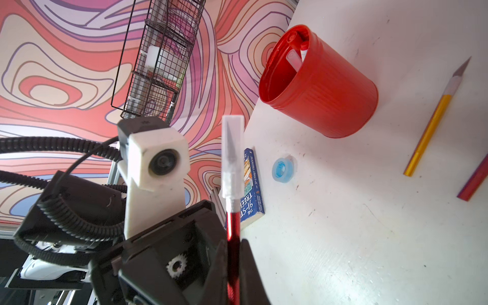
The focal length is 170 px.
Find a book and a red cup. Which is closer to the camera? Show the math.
Book: pixel (251, 201), depth ≈ 43.6 cm
Red cup: pixel (326, 95), depth ≈ 22.8 cm
Depths: 22.8 < 43.6
Closer to the camera: red cup
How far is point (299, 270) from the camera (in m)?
0.30
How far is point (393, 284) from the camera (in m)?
0.20
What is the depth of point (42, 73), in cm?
46.5
